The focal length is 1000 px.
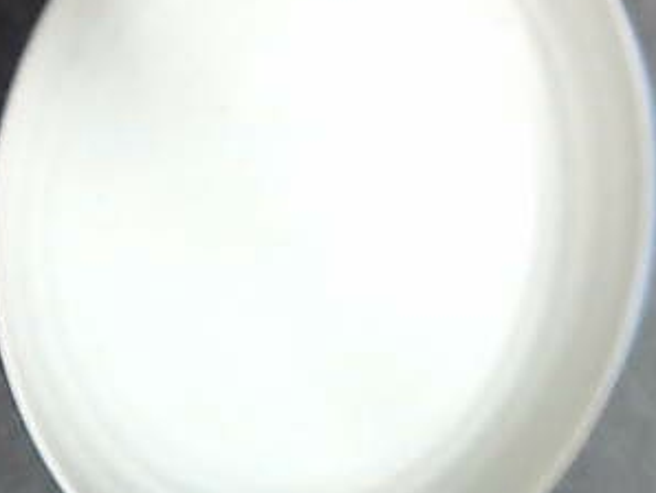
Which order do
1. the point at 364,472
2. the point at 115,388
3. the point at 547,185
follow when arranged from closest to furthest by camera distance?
the point at 115,388 < the point at 364,472 < the point at 547,185

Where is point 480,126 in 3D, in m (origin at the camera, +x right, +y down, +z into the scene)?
(0.046, -0.036, 0.306)

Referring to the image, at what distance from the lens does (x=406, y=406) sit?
30.5 centimetres

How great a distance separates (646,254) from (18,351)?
19.5cm

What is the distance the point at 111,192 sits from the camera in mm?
250

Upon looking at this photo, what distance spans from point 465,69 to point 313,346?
9.3 centimetres

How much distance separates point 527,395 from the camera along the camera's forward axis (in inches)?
12.54

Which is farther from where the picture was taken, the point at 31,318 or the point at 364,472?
the point at 364,472

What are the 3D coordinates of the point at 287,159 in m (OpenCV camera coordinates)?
(-0.011, -0.024, 0.274)

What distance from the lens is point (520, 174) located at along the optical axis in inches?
12.39

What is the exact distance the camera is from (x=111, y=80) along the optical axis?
24.3 centimetres

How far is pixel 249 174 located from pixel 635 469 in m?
0.193

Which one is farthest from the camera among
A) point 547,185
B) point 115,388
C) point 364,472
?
point 547,185

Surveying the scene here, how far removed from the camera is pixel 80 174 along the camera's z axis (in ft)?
0.805

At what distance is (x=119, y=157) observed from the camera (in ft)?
0.818

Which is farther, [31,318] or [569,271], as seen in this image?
[569,271]

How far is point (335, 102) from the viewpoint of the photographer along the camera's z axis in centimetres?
28.1

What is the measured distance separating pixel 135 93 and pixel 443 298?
11.6 cm

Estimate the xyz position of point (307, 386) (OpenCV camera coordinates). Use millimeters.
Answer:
(-6, 40, 286)

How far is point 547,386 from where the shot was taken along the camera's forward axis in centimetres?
31.9

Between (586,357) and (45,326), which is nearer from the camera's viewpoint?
(45,326)

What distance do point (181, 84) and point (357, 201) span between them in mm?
63

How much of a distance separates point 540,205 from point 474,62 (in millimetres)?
50
